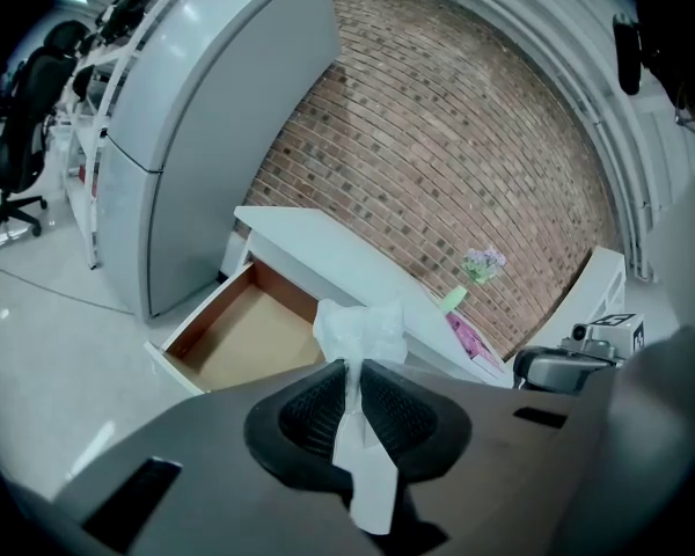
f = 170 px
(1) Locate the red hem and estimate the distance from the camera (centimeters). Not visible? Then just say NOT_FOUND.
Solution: NOT_FOUND
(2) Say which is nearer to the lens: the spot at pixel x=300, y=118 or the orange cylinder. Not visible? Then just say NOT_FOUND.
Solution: NOT_FOUND
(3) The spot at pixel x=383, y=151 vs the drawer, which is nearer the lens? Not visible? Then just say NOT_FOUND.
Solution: the drawer
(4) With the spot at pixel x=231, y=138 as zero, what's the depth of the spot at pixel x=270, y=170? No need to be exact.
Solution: ~34 cm
